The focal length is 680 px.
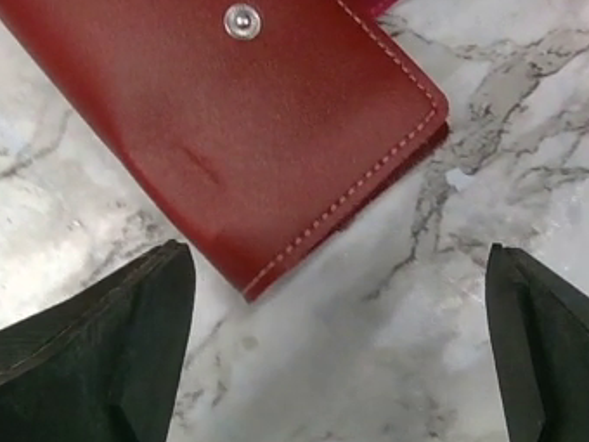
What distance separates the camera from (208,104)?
0.169m

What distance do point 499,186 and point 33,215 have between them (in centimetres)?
13.3

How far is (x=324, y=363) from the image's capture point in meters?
0.195

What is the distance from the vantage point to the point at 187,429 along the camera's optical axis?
19.4 cm

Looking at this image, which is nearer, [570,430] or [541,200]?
[570,430]

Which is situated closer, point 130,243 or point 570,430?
point 570,430

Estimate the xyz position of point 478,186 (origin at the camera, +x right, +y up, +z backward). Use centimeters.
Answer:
(5.5, 1.0, -19.8)

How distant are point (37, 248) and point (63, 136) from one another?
32mm

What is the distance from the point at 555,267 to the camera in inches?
7.79

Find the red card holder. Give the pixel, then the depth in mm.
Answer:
[217,51], 168 mm

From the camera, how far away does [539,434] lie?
0.109m

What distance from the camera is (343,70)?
16.8cm

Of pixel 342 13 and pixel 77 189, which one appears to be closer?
pixel 342 13

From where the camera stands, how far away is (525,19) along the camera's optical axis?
0.200 metres

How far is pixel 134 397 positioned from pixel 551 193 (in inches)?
5.37

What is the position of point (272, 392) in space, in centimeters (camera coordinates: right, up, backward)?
(-0.6, -4.8, -19.5)

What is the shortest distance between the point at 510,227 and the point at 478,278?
0.70 inches

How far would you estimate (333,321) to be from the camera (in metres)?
0.196
